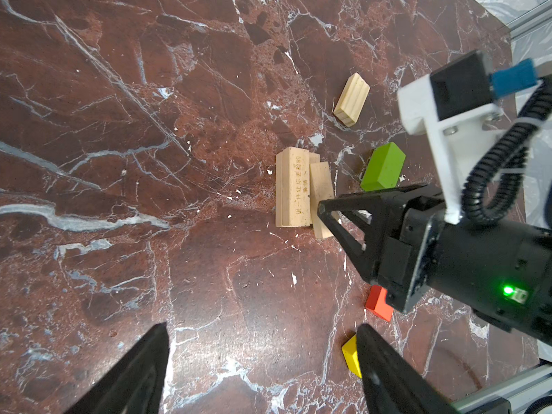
Input: When handing tools across in bottom-to-top image order, which of the green bar at <383, 171> or the loose tan bar at <351, 100> passes over last?
Output: The loose tan bar.
Input: Is the gripper's horizontal pixel coordinate smaller or larger than the green bar at <383, 171>'s, when x is measured from the left edge of the camera image?
Output: Smaller.
Input: Would a sideways shift to the camera's left take the gripper toward or away from the green bar at <383, 171>?
Output: Away from.
